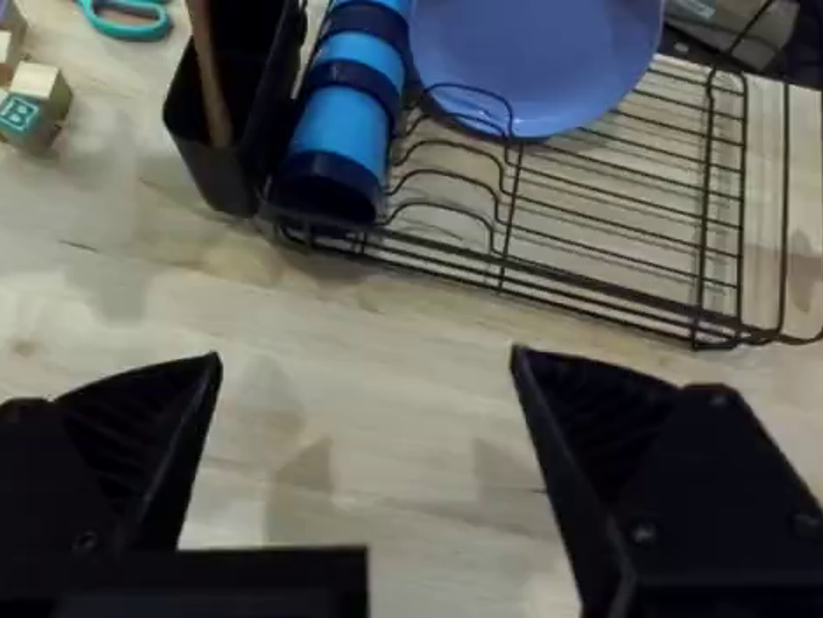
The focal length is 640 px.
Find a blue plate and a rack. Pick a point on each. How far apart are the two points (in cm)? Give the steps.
Blue plate: at (547, 53), depth ≈ 49.0 cm
Rack: at (625, 220), depth ≈ 53.8 cm
Difference across the image ≈ 14.5 cm
Depth difference = 53.8 − 49.0 = 4.8 cm
Distance = √(difference across the image² + depth difference²) = √(14.5² + 4.8²) = 15.3 cm
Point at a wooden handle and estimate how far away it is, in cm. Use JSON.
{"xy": [218, 131], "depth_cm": 42.3}
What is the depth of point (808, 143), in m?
0.581
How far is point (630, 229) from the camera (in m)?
0.535
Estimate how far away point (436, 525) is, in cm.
44.7
